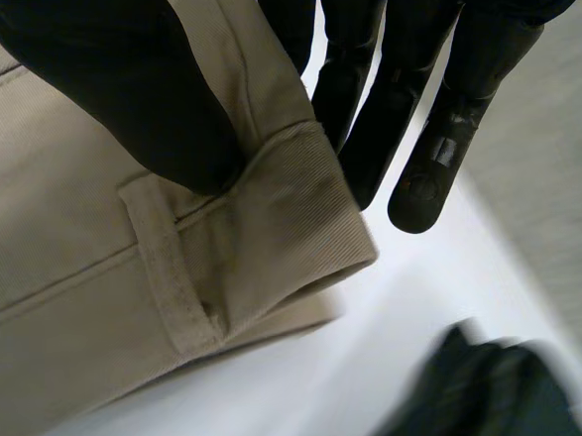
Operator: I'd like the distance from the camera to point (322, 354).
Robot: 10.9 inches.
Operator: I'd like the distance from the camera to point (289, 403).
Robot: 9.6 inches.
Operator: I'd like the distance from the camera to point (536, 425).
Robot: 10.1 inches.
Operator: I'd like the distance from the camera to point (523, 289).
Robot: 22.0 inches.
Operator: I'd like the distance from the camera to point (527, 131).
Robot: 21.5 inches.
Operator: I'd like the distance from the camera to point (369, 280).
Robot: 13.6 inches.
Operator: i need the depth for point (295, 361)
Robot: 10.3 inches.
Operator: How far does point (289, 403) sit from point (295, 361)?
Robot: 1.1 inches.
